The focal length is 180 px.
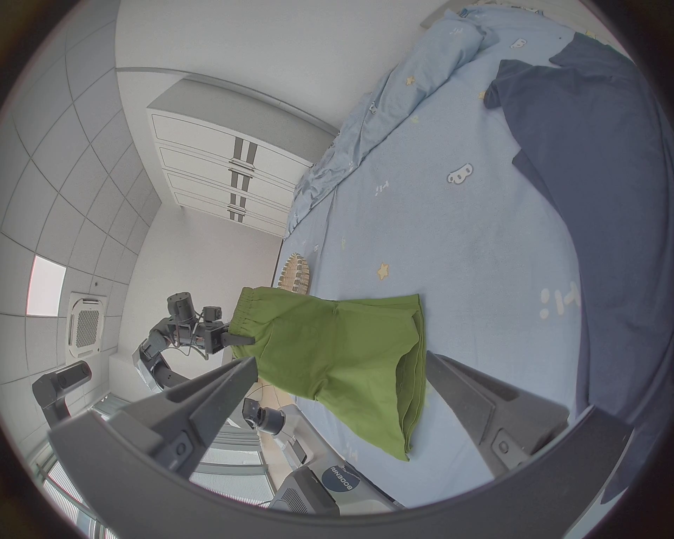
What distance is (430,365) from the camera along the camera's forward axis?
0.267 feet

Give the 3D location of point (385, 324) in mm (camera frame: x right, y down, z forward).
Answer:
(89, 96, 313)

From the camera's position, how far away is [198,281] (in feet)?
9.550

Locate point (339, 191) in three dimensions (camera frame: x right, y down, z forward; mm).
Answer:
(17, -328, 725)

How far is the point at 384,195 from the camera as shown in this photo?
1.453 feet

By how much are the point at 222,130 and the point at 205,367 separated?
12.018 feet

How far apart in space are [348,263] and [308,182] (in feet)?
2.522

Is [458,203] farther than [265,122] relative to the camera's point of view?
No

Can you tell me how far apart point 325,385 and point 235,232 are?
3659 mm

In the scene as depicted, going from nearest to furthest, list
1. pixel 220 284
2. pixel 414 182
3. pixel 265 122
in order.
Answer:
pixel 414 182 → pixel 265 122 → pixel 220 284

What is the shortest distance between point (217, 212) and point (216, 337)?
8.137ft

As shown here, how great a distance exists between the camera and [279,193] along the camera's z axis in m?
1.727

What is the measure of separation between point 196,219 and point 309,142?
3.029 m

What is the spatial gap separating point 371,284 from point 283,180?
1.537m

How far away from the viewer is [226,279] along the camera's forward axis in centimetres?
315.6

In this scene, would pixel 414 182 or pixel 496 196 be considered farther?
pixel 414 182

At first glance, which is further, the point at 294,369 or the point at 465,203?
the point at 294,369

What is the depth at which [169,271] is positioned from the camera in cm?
266.6

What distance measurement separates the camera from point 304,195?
1016 millimetres

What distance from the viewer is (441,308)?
0.243 m

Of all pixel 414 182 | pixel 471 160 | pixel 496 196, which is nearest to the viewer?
pixel 496 196

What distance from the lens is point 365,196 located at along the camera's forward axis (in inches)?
20.66

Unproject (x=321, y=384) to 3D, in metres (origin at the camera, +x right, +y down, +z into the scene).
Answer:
(-0.032, 0.254, 0.367)
